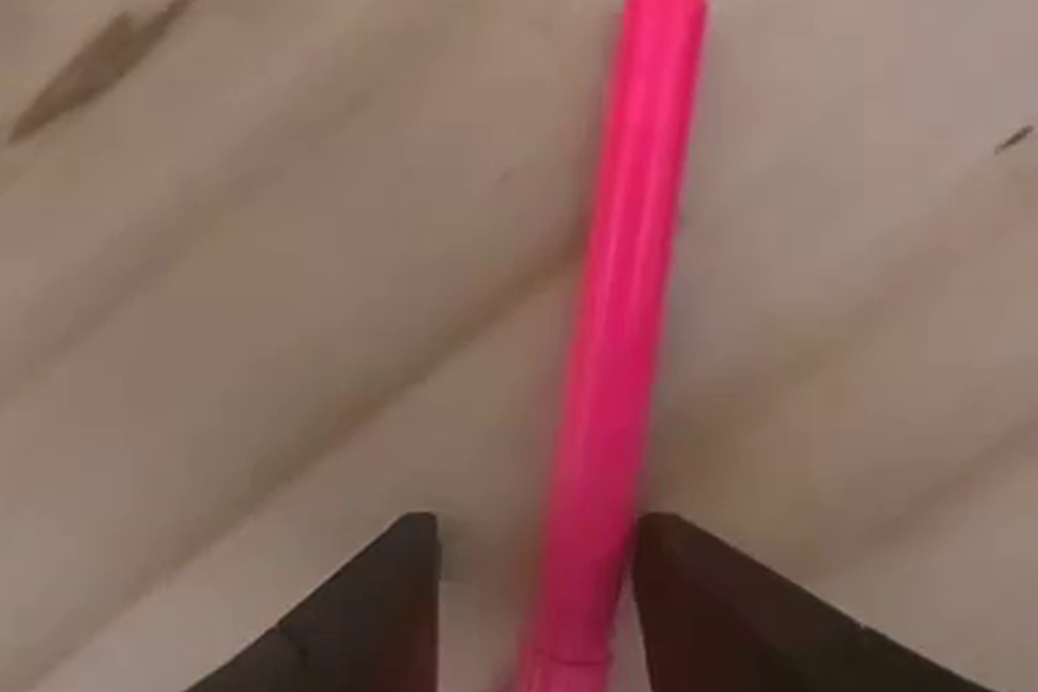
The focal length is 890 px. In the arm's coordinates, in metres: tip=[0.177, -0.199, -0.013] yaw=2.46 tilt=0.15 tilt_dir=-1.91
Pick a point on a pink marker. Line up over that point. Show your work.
Pink marker: at (611, 339)
Going straight down, the gripper lands at: (549, 551)
Error right in the picture ≈ 0.007 m
Error up in the picture ≈ 0.026 m
Picture right, in the arm's axes = (cos(yaw), sin(yaw)) = (cos(2.46), sin(2.46)) = (-0.777, 0.630)
Picture up, in the arm's axes = (-sin(yaw), cos(yaw)) = (-0.630, -0.777)
Move = error right × picture right + error up × picture up = 0.007 × (-0.777, 0.630) + 0.026 × (-0.630, -0.777) = (-0.022, -0.016) m
New position = tip + move = (0.177, -0.199) + (-0.022, -0.016) = (0.155, -0.215) m
Length of the move = √((-0.022)² + (-0.016)²) = 0.027 m
Lined up before the move (within 0.02 m)? 0.027 ≥ 0.02, so no
